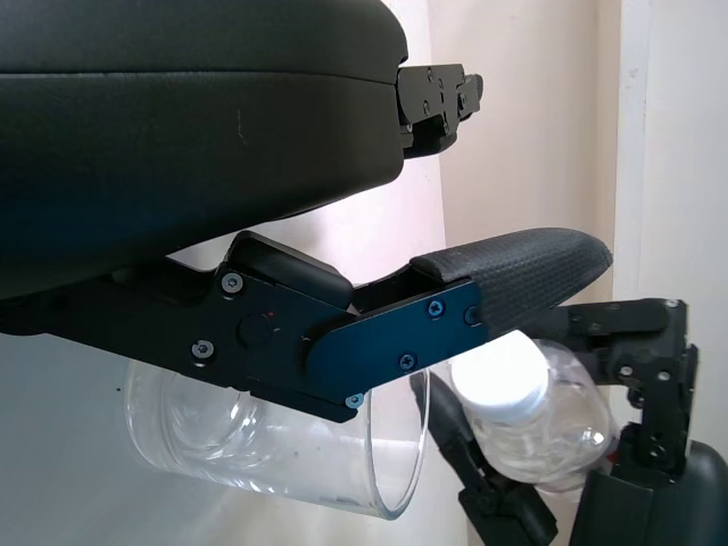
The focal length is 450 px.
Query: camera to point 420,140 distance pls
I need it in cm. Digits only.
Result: 14
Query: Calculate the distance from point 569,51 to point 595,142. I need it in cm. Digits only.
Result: 12
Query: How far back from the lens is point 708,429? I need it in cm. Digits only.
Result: 68
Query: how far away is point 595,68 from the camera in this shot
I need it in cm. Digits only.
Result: 57
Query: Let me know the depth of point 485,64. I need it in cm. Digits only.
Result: 62
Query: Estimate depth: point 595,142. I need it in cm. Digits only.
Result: 60
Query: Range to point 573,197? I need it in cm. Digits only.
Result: 64
